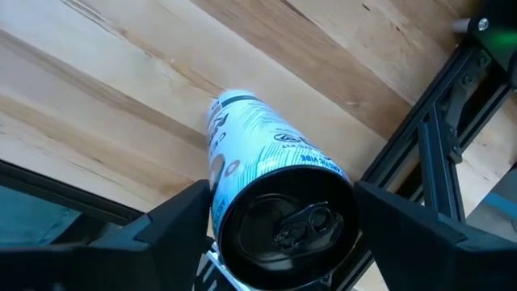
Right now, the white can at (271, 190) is 2 cm from the gripper tips.
